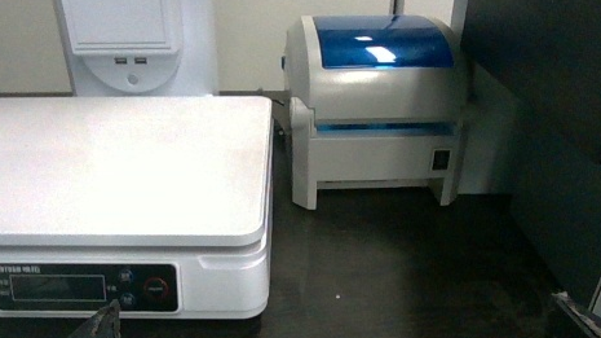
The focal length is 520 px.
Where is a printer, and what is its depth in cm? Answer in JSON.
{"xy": [376, 84], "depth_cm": 48.5}
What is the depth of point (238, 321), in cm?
41.1
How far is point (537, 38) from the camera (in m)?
0.35
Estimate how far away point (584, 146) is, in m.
0.30
